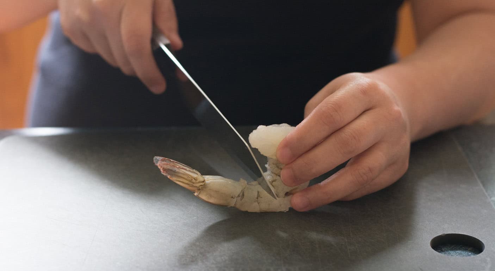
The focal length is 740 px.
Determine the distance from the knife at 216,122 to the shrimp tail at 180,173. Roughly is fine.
0.06 m
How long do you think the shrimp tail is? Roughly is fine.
0.04 m
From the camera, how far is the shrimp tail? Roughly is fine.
0.52 m
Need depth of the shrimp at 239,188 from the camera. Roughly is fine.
0.54 m
